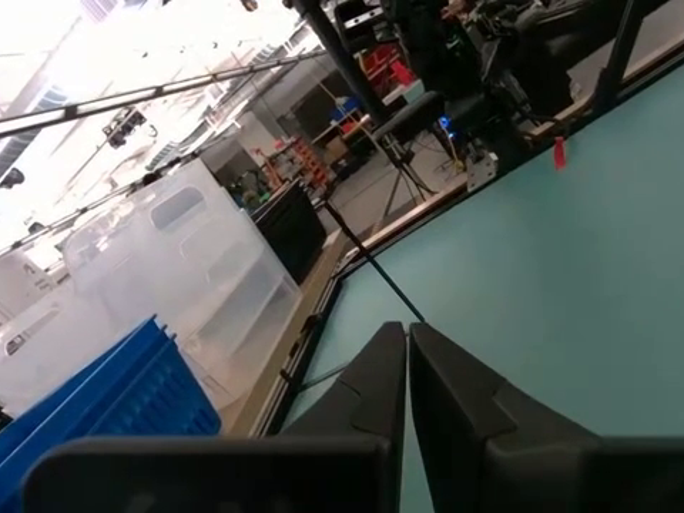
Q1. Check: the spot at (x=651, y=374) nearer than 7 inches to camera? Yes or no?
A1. no

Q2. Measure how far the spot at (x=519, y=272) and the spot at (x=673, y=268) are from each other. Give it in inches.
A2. approx. 4.9 inches

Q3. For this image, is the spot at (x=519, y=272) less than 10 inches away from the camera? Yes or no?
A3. no

